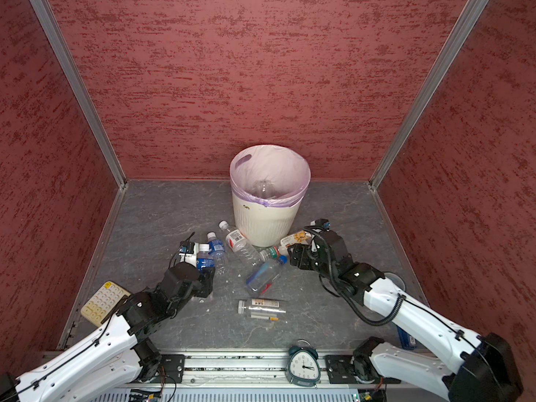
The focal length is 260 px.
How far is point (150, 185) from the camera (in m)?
1.23
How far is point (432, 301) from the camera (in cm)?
91.8
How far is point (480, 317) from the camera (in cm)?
73.9
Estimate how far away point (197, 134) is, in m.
1.07
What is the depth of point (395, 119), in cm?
101.9
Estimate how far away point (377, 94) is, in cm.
93.7
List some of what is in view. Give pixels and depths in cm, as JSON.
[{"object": "white ribbed waste bin", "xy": [260, 225], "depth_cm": 89.9}, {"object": "purple bin liner bag", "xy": [268, 175], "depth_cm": 103.9}]
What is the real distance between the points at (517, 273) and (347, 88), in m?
0.70
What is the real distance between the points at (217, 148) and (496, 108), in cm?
87.5
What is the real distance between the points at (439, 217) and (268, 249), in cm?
57.4
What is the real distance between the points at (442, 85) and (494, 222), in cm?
47.1
